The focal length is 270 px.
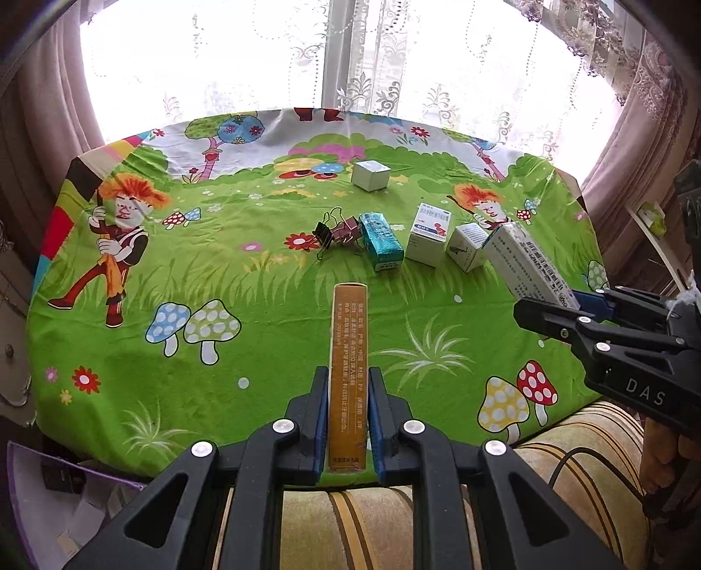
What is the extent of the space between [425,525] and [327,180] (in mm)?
436

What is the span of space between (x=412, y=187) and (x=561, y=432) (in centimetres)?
41.1

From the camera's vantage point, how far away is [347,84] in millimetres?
465

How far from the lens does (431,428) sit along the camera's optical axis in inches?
3.05

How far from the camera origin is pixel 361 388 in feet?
0.329

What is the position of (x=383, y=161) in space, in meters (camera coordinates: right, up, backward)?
(0.071, 0.265, -0.455)

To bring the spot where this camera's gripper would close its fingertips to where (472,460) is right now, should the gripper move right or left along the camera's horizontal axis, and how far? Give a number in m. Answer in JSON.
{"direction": "right", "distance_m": 0.039}

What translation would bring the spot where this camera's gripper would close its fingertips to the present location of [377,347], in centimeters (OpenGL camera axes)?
(2.8, -0.5, -10.7)

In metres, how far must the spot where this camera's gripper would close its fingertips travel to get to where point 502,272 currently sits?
0.111

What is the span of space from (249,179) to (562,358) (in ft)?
1.710

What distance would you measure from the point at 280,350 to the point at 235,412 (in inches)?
2.61

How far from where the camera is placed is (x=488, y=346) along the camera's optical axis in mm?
248

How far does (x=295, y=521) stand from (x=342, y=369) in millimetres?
112

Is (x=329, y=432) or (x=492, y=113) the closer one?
(x=329, y=432)

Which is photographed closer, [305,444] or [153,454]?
[305,444]

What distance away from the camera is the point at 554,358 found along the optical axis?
24.4cm

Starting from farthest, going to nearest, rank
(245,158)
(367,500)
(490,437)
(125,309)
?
(245,158), (125,309), (490,437), (367,500)

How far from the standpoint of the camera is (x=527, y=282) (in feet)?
0.435

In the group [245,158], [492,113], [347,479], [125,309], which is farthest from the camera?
[492,113]

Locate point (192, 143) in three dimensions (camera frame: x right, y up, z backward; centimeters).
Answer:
(-31.3, 32.7, -41.7)

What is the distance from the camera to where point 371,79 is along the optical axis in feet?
1.479

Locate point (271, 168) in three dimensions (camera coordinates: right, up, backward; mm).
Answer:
(-128, 233, -417)

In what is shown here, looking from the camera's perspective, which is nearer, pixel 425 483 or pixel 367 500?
pixel 425 483

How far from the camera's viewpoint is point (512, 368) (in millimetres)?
234

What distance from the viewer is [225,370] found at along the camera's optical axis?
0.208 meters

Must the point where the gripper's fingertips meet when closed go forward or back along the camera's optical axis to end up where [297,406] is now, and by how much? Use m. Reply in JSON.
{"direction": "back", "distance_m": 0.038}

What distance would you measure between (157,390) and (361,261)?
245 mm
